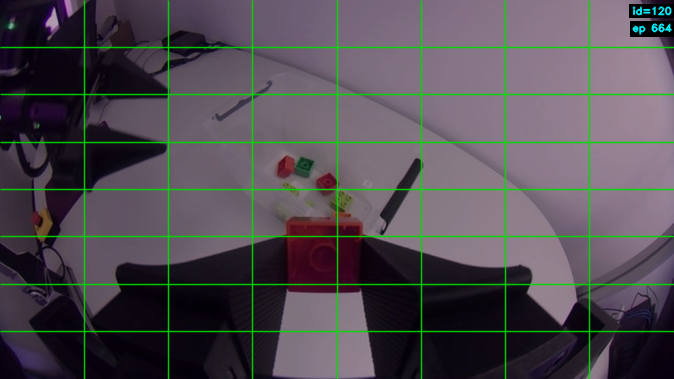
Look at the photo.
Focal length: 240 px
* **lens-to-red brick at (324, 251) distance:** 9.5 cm
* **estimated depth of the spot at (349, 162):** 42.6 cm
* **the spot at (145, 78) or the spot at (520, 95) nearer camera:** the spot at (145, 78)
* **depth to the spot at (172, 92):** 62.5 cm
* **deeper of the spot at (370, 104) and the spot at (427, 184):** the spot at (370, 104)
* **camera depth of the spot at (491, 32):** 34.6 cm
